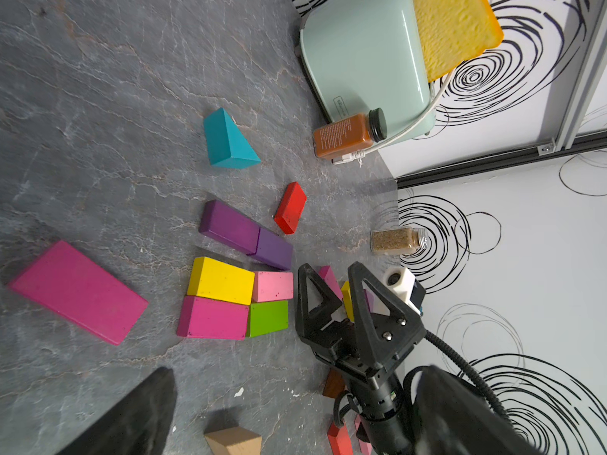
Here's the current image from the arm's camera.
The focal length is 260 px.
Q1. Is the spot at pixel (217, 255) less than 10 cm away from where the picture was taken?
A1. No

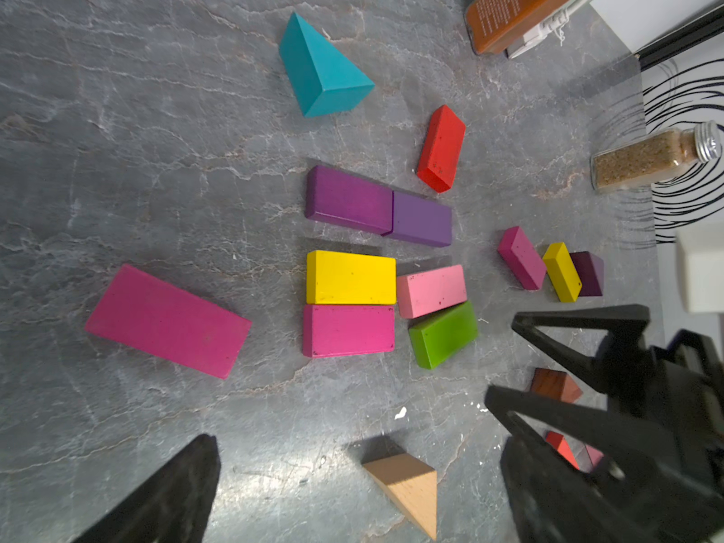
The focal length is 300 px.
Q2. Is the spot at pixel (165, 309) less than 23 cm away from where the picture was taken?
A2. Yes

